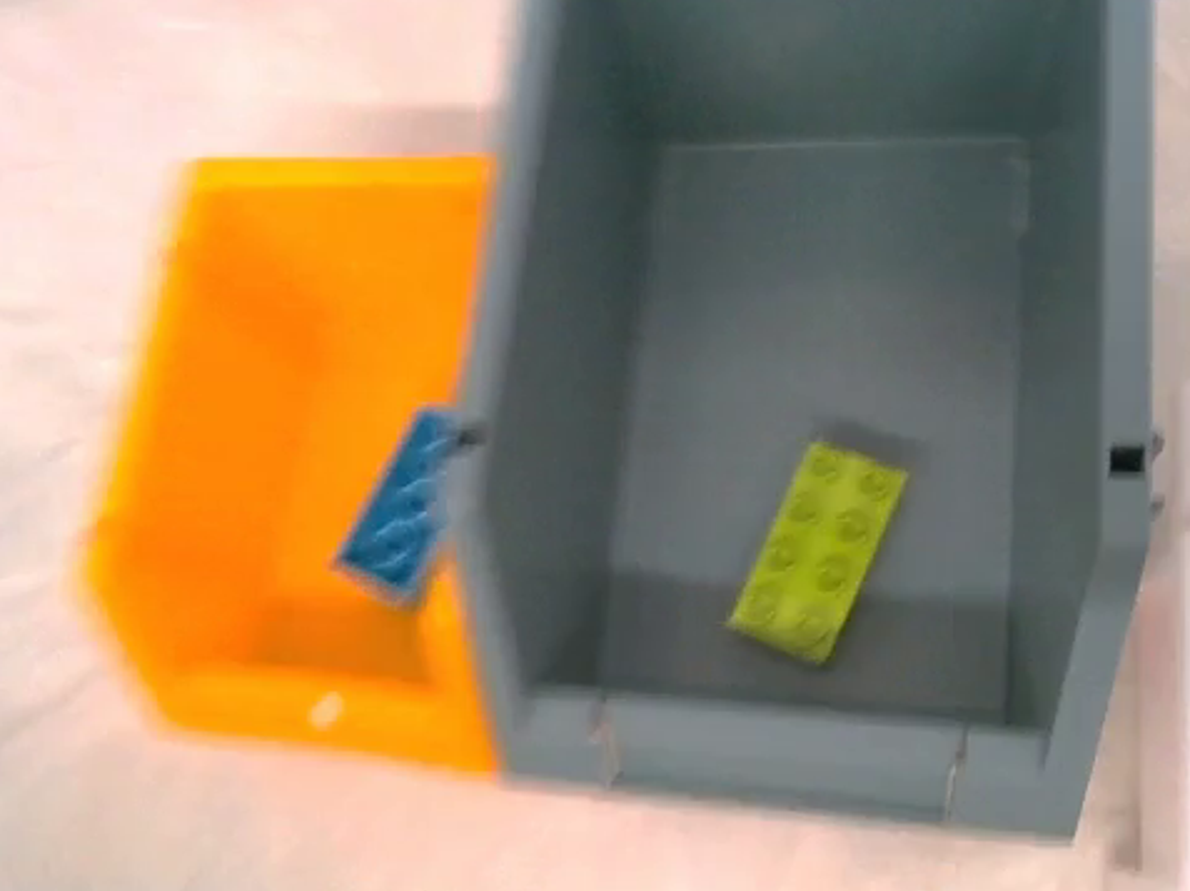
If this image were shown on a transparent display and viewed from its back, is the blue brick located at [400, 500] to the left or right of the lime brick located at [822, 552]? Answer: right
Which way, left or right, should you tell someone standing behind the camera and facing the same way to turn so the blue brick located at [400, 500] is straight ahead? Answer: left
